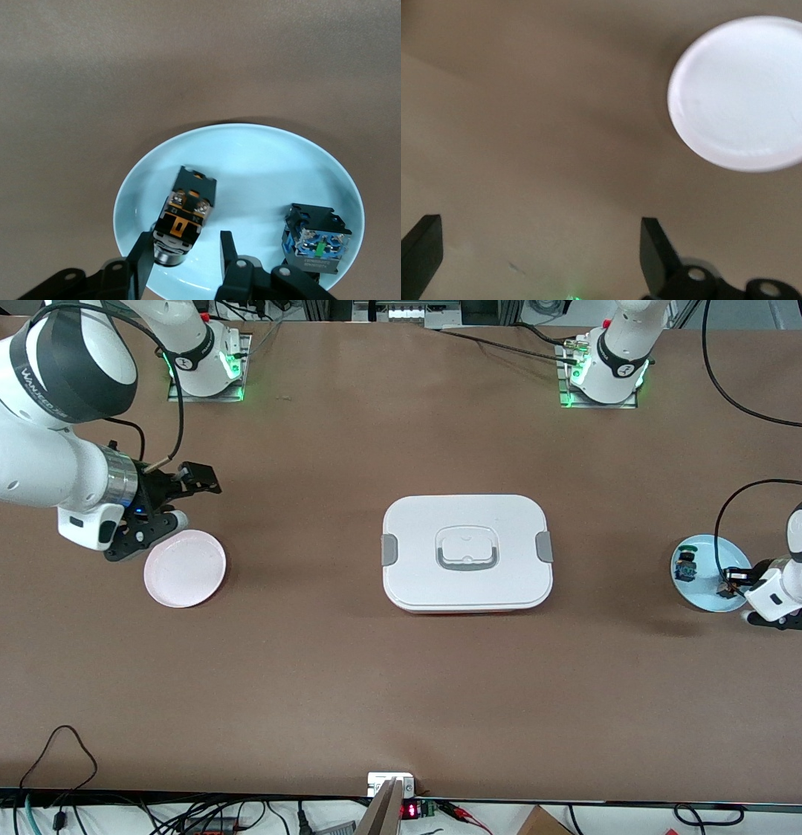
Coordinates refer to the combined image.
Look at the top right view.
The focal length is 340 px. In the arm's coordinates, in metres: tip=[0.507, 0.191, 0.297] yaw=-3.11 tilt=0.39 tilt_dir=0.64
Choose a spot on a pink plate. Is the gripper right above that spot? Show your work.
Pink plate: pixel (756, 92)
Where the gripper would land: (629, 75)
Error right in the picture ~ 0.151 m
Error up in the picture ~ -0.012 m
Picture right, in the arm's axes = (cos(yaw), sin(yaw)) = (cos(-3.11), sin(-3.11)) = (-1.000, -0.032)
Picture up, in the arm's axes = (-sin(yaw), cos(yaw)) = (0.032, -1.000)
Move = error right * picture right + error up * picture up = 0.151 * (-1.000, -0.032) + (-0.012) * (0.032, -1.000) = (-0.151, 0.007) m
New position = tip + move = (0.507, 0.191) + (-0.151, 0.007) = (0.356, 0.198) m
Distance to move = sqrt((-0.151)**2 + 0.007**2) = 0.151 m
Lined up (within 0.02 m)? 0.151 >= 0.02, so no
